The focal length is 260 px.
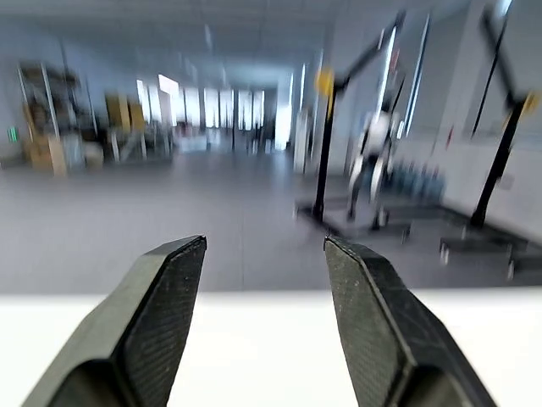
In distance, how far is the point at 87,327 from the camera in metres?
0.06

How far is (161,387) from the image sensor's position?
6.6cm

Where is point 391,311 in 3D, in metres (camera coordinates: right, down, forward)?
(0.027, 0.020, 0.058)

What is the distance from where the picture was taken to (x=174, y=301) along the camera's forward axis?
7.3 cm

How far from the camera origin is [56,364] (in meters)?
0.05

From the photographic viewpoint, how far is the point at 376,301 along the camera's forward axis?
6.2 centimetres

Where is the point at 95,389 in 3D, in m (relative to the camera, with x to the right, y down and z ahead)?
(-0.036, 0.034, 0.052)

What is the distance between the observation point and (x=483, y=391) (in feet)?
0.16

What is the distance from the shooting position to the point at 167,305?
68 millimetres

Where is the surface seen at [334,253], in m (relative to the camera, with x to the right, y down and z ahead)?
(0.022, 0.011, 0.091)

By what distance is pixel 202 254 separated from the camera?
0.323ft

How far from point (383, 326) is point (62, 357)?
0.223 ft

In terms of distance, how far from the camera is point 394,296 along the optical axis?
6.1cm
